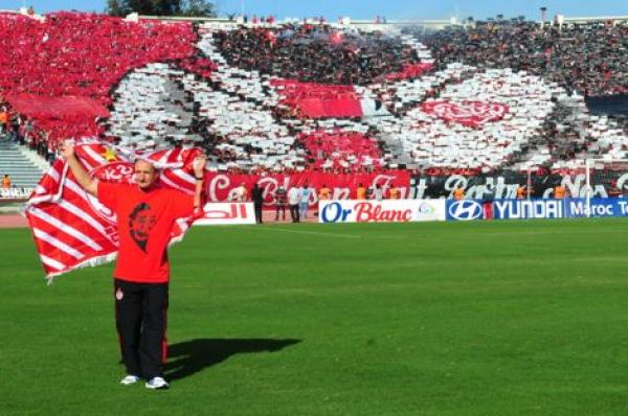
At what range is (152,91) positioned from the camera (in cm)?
7506

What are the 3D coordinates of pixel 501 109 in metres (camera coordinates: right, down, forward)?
(12.18, -6.41, 79.12)

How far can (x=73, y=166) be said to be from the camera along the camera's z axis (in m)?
10.5

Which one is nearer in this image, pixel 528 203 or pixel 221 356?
pixel 221 356

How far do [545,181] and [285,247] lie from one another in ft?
111

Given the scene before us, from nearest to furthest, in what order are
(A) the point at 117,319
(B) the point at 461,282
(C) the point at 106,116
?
(A) the point at 117,319 → (B) the point at 461,282 → (C) the point at 106,116

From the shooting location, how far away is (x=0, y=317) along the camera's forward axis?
52.5 feet

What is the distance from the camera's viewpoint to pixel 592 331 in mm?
14000

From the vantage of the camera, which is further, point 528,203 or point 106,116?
point 106,116

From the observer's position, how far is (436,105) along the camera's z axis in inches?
3118

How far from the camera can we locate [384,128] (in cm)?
7600

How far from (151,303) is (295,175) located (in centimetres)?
5364

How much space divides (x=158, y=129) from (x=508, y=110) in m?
23.1

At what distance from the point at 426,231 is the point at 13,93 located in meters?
36.4

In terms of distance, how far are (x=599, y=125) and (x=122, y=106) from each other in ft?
98.1

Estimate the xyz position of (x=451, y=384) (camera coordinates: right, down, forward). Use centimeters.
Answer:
(120, 154, 1068)

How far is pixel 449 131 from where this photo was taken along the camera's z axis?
7644cm

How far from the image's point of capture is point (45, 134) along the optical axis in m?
66.4

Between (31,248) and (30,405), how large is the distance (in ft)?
77.9

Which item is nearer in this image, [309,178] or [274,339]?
[274,339]

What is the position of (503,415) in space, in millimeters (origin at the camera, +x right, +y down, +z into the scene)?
(1452, 1588, 9328)

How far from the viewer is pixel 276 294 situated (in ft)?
63.5

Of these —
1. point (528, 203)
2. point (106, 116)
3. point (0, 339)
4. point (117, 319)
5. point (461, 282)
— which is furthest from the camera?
point (106, 116)
